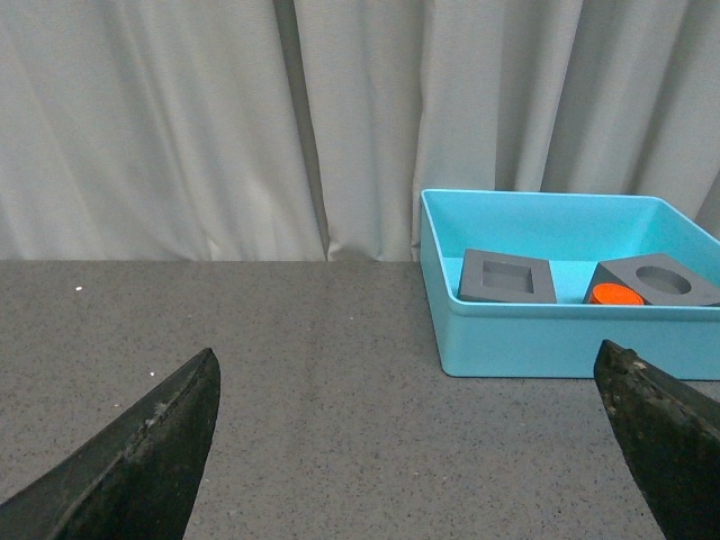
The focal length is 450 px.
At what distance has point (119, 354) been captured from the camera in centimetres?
47.0

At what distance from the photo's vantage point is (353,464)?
0.371 metres

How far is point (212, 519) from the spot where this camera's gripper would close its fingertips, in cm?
30.6

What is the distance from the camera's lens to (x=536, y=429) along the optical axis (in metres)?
0.404

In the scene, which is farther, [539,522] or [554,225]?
[554,225]

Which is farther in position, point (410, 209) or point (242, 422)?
point (410, 209)

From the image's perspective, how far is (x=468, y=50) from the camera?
1.553 ft

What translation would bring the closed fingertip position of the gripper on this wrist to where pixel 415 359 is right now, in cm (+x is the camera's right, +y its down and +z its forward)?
(4.9, 6.8, 37.2)

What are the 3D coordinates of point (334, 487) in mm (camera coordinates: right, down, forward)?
(-20, 167, 354)

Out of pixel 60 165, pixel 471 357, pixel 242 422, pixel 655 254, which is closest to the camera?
pixel 242 422

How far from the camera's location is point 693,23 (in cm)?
50.1

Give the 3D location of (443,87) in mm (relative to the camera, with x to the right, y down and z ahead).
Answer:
(93, -210, 493)

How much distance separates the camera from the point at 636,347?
0.420 meters

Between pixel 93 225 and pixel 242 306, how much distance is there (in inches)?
9.36

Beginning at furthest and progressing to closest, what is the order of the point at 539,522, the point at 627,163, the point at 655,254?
the point at 627,163 > the point at 655,254 > the point at 539,522

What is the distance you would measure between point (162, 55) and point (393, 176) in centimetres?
29.3

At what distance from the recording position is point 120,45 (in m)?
0.476

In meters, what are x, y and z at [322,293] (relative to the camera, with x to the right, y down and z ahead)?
(-0.047, 0.020, 0.569)

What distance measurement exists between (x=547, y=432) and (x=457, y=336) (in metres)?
0.116

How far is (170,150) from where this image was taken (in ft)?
1.788

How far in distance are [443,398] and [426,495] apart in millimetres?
101

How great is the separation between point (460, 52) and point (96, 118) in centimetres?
41.1

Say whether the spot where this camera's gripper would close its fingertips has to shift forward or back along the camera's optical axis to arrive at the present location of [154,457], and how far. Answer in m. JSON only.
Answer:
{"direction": "back", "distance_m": 0.030}

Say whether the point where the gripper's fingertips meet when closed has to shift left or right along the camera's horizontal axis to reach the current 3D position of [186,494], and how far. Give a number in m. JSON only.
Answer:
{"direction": "left", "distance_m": 0.043}

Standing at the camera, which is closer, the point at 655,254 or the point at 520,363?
the point at 520,363

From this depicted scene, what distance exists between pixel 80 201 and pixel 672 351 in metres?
0.690

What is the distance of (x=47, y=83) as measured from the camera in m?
0.482
